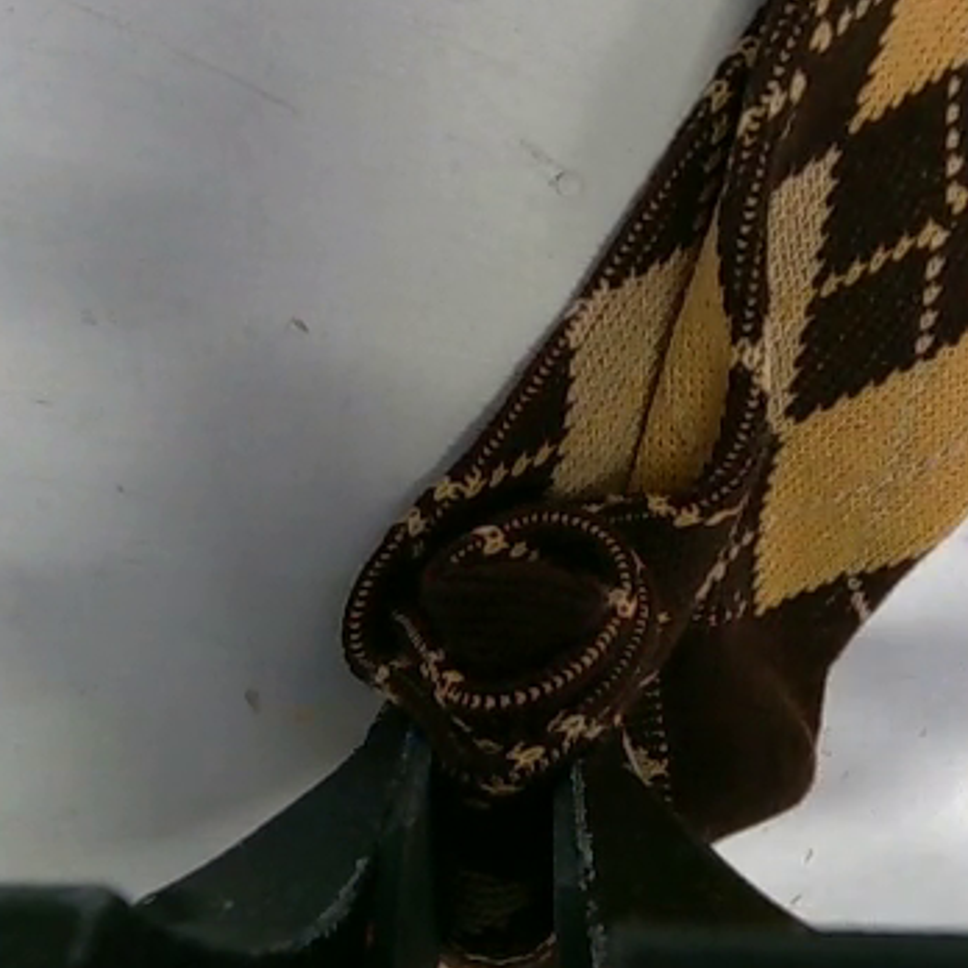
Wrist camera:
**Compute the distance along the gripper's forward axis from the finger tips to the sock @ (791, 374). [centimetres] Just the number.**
3.7

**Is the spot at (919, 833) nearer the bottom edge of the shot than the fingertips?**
yes

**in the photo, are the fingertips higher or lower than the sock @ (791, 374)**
lower

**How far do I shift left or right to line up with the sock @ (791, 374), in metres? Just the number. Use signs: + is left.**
-0.038

